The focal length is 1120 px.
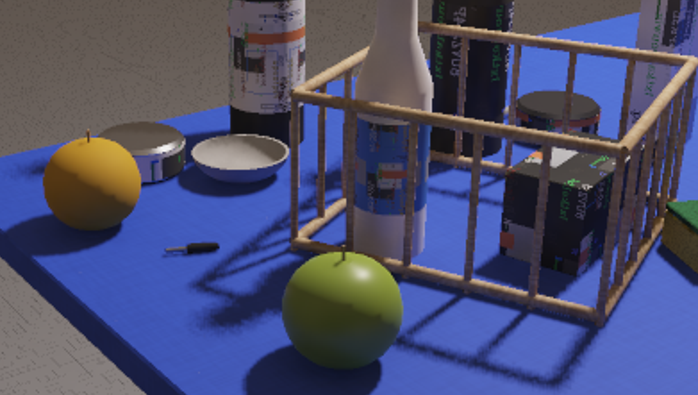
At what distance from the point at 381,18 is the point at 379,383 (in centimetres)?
27.6

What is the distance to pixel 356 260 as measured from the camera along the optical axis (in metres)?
0.740

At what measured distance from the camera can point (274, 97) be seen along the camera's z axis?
1100 millimetres

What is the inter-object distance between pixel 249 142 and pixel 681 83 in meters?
0.404

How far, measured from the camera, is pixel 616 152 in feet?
2.513

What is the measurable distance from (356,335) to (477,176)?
6.71 inches

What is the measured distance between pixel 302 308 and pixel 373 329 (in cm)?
4.7

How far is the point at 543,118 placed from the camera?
1134 mm

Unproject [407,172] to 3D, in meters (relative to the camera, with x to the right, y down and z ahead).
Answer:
(0.043, -0.019, 0.844)

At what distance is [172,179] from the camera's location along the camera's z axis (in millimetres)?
1049

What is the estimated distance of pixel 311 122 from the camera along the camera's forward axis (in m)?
1.202

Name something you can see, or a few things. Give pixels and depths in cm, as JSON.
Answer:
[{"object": "can", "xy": [150, 149], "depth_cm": 102.4}, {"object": "bottle", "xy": [388, 136], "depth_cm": 86.3}]

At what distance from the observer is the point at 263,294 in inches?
33.39

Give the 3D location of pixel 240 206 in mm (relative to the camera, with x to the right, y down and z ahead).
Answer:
(-97, 8, 996)

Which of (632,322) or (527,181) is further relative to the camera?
(527,181)

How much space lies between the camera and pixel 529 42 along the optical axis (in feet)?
3.321
